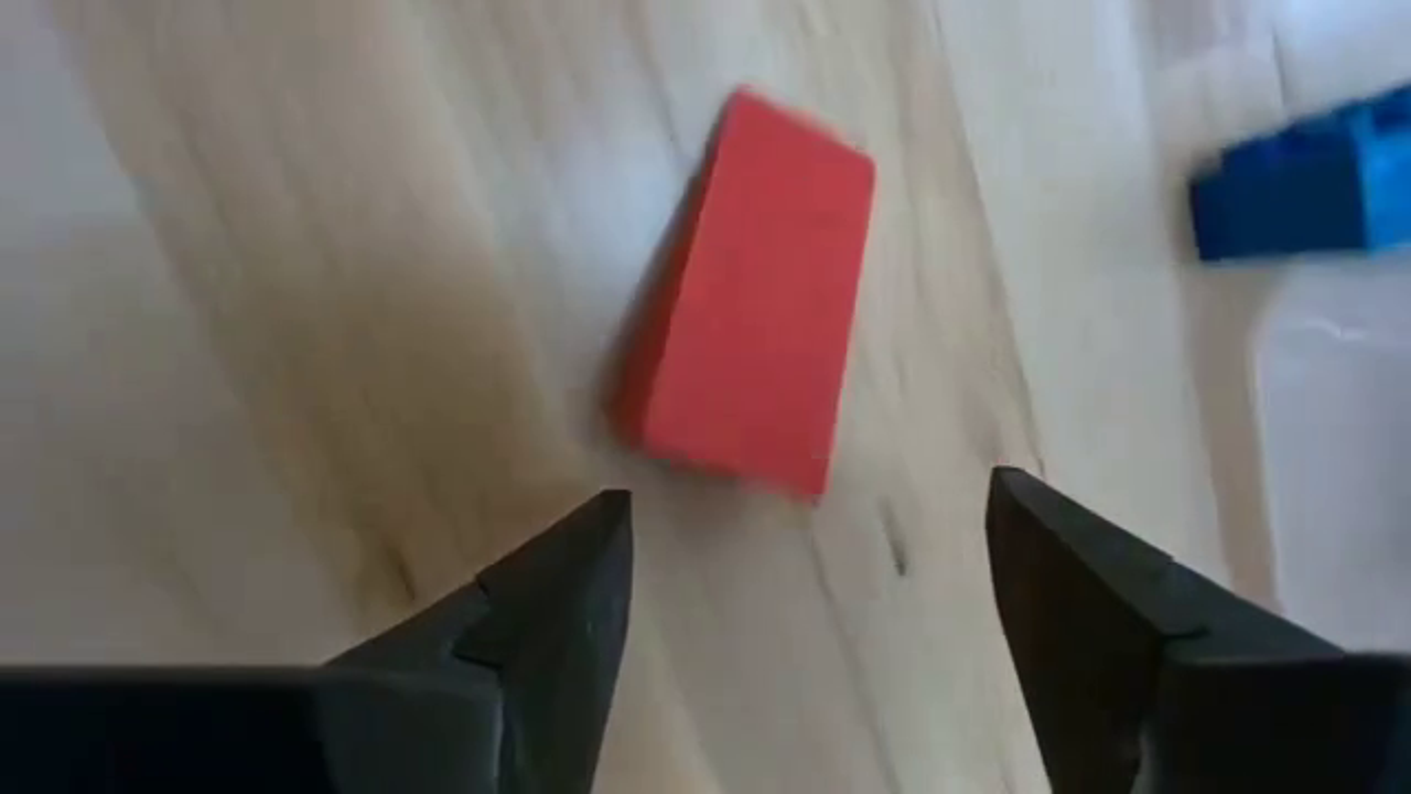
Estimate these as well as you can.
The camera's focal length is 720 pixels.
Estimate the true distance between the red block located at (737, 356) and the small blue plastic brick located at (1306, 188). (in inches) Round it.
Around 5 inches, point to point.
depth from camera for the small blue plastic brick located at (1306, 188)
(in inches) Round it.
It's 5 inches away.
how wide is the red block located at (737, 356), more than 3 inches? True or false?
False.
